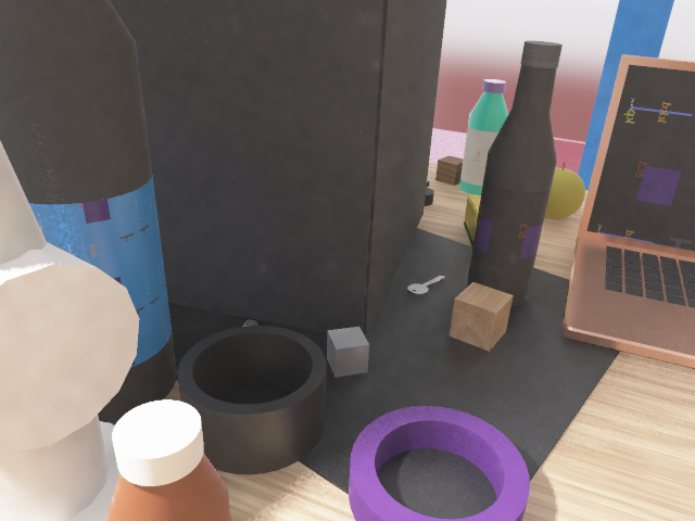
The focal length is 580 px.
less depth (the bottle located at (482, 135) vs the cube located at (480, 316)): the cube
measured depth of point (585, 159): 71.6 inches
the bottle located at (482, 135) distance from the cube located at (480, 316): 15.6 inches
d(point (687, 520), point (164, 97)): 17.9 inches
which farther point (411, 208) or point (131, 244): point (411, 208)
